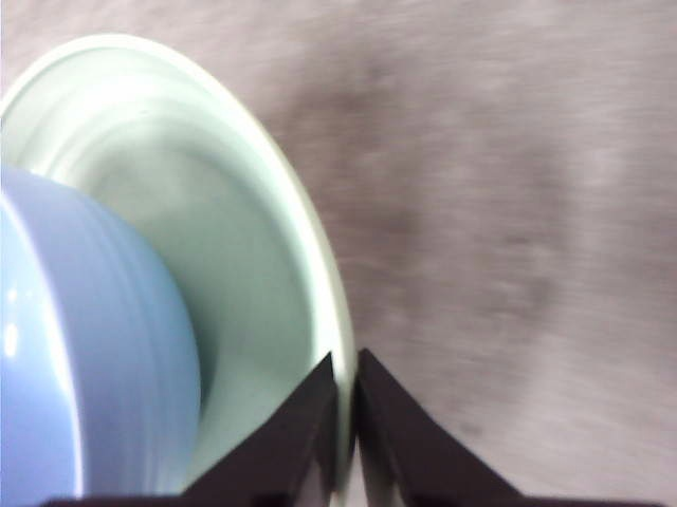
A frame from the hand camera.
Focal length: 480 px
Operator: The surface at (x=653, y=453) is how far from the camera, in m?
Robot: approximately 0.165 metres
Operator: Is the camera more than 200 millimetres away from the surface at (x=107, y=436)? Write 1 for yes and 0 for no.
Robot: 0
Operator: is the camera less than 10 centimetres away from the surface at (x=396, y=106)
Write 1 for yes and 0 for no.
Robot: 0
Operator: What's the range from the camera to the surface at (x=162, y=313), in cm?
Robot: approximately 12.8 centimetres
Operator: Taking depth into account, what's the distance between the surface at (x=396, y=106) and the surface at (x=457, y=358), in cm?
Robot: approximately 12.7 centimetres
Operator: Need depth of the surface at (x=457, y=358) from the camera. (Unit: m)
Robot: approximately 0.200 metres
